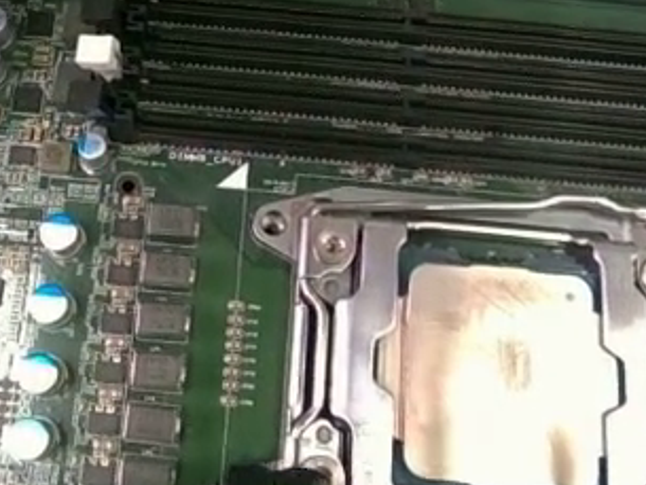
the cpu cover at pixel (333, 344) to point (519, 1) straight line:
9.3 centimetres
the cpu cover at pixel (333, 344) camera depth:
17.4 centimetres
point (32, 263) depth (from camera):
17.3 centimetres
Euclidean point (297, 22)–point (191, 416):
9.0 centimetres
